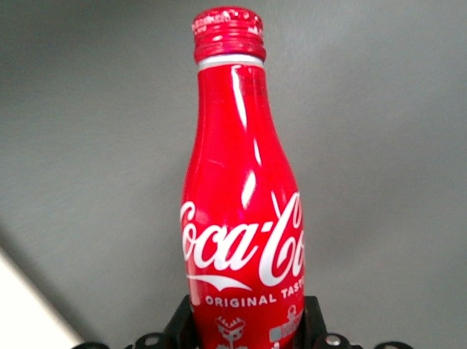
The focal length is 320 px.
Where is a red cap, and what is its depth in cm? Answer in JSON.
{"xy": [230, 29], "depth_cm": 11.5}
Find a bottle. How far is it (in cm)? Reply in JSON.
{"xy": [241, 208], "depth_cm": 11.2}
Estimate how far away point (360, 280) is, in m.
0.321
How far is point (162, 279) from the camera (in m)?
0.287
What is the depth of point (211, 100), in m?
0.117
